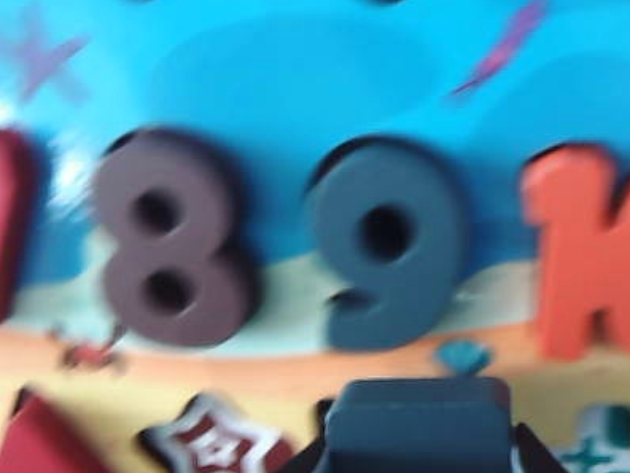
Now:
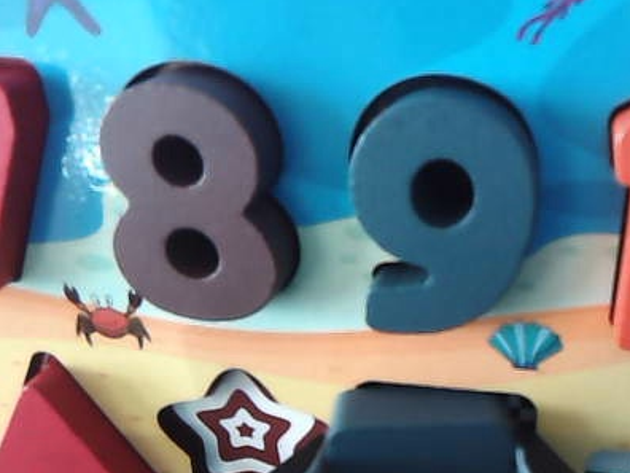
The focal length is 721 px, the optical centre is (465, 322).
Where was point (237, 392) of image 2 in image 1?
[207, 414]
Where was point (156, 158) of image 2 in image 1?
[136, 210]
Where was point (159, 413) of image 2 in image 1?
[134, 437]
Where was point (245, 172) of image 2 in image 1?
[216, 220]
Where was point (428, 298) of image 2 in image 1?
[379, 321]
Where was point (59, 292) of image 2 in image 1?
[43, 331]
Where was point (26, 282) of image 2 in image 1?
[12, 324]
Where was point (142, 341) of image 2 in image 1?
[118, 373]
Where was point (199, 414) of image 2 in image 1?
[171, 437]
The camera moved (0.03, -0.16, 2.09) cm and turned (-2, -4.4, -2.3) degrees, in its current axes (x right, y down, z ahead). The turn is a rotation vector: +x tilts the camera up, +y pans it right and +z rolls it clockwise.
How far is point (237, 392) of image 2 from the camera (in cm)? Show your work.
Match in image 1: (207, 414)
Lens distortion: small
With the camera's turn undone = (207, 414) rotated by (2, 4.4, 2.3) degrees = (266, 378)
Parallax in x = 266 - 237 = 29 px
Pixels from centre = 266 - 465 = -199 px
Depth = (focal length · move right - pixels from centre · move ahead) / parallax = (721 · 0.03 - (-199) · 2.09) / 29 = (21.63 - (-415.91)) / 29 = 437.54 / 29 = 15.1 cm
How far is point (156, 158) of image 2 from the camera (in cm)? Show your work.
Match in image 1: (136, 210)
Lens distortion: small
With the camera's turn undone = (136, 210) rotated by (2, 4.4, 2.3) degrees = (204, 176)
Parallax in x = 204 - 156 = 48 px
Pixels from centre = 204 - 465 = -261 px
Depth = (focal length · move right - pixels from centre · move ahead) / parallax = (721 · 0.03 - (-261) · 2.09) / 48 = (21.63 - (-545.49)) / 48 = 567.12 / 48 = 11.8 cm
